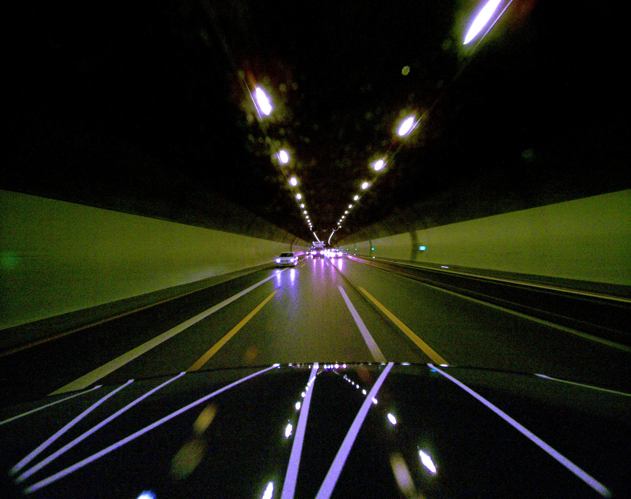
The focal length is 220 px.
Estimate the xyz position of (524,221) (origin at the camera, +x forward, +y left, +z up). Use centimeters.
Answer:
(1047, -983, 141)

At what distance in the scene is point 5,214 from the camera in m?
4.84

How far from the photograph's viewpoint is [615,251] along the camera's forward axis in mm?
7342

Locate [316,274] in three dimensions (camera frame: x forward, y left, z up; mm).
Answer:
(14904, -13, -1503)

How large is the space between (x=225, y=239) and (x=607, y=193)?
18487 mm

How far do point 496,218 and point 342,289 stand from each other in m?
9.77

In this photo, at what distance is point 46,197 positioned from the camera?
5418 millimetres

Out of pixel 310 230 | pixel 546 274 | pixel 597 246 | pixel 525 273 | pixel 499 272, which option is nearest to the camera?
pixel 597 246

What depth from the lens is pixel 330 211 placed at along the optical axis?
38519 mm

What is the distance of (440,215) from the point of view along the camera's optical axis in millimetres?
16943

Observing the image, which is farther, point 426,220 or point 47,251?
point 426,220

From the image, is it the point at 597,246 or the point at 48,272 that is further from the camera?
the point at 597,246

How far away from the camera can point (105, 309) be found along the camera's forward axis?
22.3 feet

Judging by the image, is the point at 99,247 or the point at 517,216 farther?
the point at 517,216

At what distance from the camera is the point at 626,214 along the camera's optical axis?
23.1 ft

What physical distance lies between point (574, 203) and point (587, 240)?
1413 millimetres

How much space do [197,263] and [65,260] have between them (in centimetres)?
650

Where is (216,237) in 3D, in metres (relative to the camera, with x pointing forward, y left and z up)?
(14.61, 6.65, 0.97)

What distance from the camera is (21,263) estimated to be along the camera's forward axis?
521cm

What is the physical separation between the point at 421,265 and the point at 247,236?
1536 centimetres

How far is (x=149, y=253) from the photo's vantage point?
29.9 feet

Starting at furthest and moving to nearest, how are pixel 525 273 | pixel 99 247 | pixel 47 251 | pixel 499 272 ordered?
pixel 499 272
pixel 525 273
pixel 99 247
pixel 47 251

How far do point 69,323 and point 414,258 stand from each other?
2376 cm
